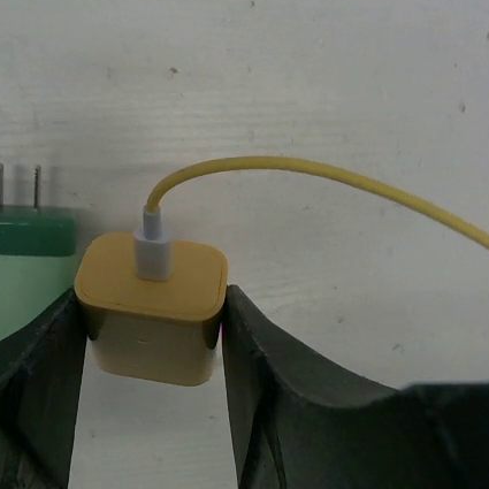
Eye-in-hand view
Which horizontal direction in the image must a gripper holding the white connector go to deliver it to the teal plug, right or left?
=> Left
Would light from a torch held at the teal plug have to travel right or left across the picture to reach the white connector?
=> Right
